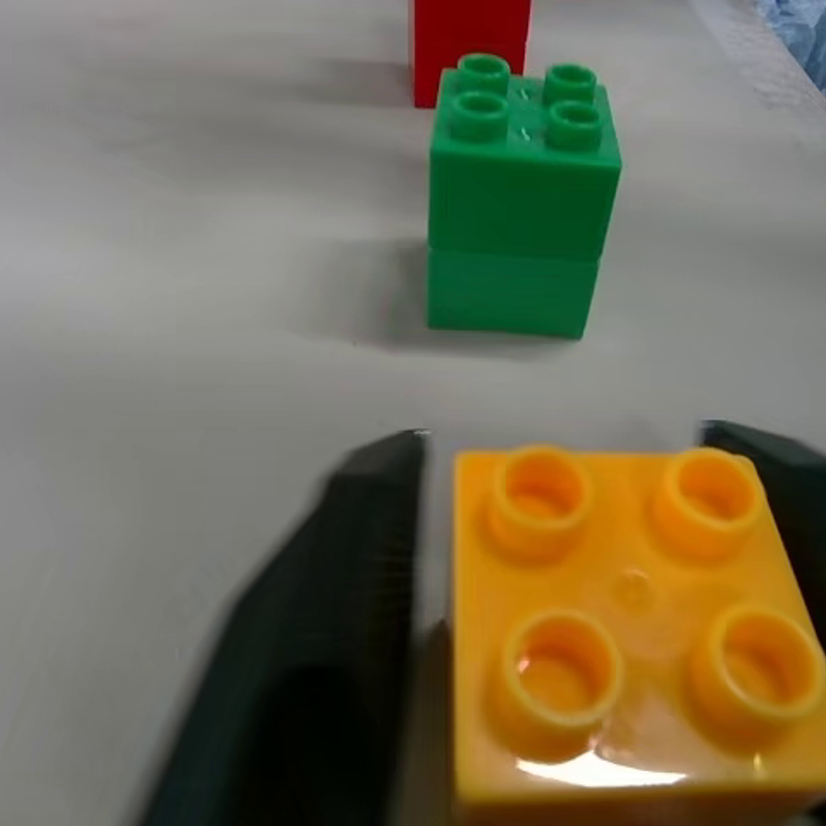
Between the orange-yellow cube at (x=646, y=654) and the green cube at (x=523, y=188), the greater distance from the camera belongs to the green cube.
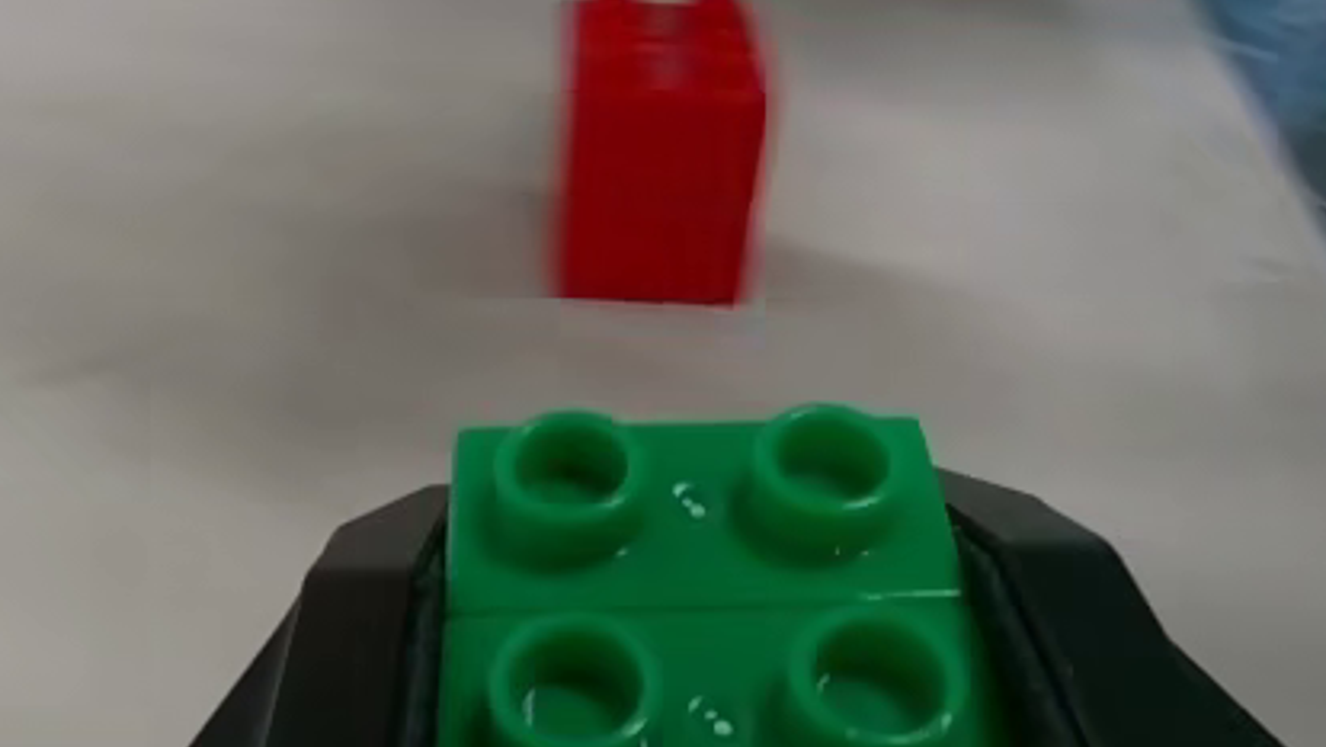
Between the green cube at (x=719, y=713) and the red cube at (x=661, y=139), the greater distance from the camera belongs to the red cube.
